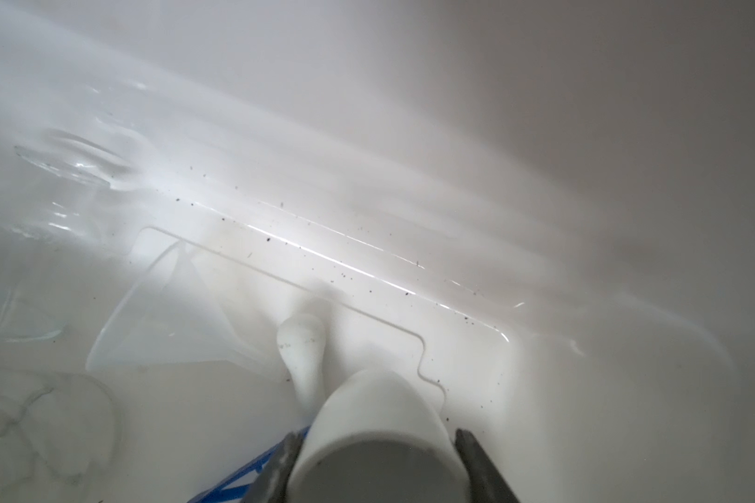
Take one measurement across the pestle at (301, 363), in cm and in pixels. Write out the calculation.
True size ≈ 4.8 cm
Edges: (301, 313), (301, 405)
Size in pixels = 405 − 313 = 92 px
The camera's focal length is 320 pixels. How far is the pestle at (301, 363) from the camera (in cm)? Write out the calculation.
Distance = focal length × true size / size in pixels = 320 × 4.8 / 92 = 16.7 cm
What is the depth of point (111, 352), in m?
0.174
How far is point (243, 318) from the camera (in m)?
0.178
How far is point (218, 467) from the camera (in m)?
0.173
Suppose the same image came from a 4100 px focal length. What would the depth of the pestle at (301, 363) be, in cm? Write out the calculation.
Distance = focal length × true size / size in pixels = 4100 × 4.8 / 92 = 213.9 cm
